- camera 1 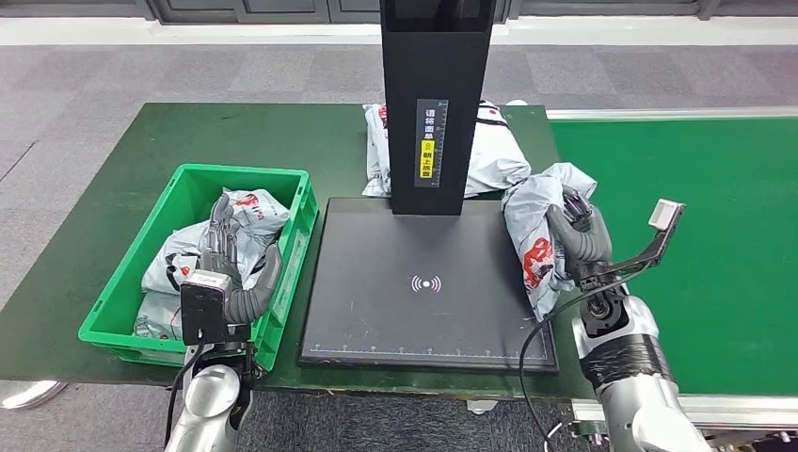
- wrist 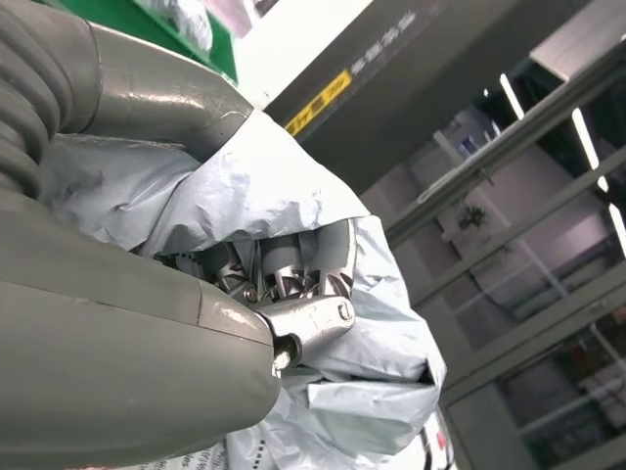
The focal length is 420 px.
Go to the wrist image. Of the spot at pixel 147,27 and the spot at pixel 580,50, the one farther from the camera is the spot at pixel 580,50.
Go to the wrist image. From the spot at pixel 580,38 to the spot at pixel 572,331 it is 1.56 m.
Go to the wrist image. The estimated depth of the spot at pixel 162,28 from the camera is 0.46 m.
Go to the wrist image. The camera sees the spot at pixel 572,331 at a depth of 2.00 m.
